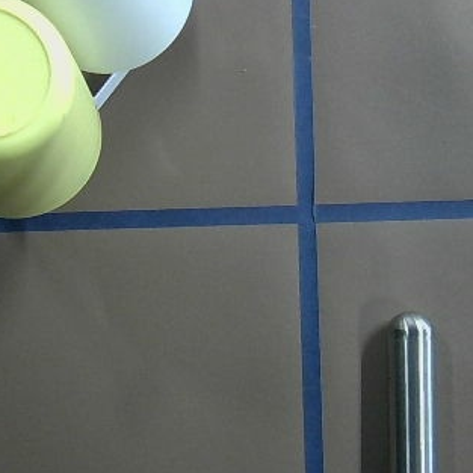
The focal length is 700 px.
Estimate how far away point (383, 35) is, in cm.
37.5
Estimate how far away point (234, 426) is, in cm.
37.4
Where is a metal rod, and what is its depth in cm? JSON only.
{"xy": [413, 381], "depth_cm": 35.5}
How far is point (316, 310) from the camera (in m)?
0.373
